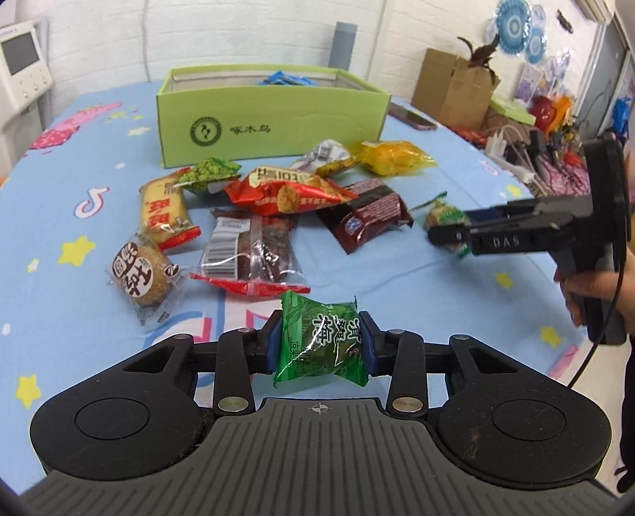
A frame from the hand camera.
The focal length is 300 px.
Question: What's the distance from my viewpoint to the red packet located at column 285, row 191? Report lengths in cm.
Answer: 23.6 centimetres

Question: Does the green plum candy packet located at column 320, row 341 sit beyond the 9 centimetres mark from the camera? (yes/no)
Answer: yes

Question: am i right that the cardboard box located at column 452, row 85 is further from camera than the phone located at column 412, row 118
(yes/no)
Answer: yes

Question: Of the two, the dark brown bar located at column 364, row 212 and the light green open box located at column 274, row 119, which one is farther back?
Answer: the light green open box

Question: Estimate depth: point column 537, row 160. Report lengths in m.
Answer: 0.793 metres

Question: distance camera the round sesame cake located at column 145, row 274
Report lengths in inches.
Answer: 6.3 inches

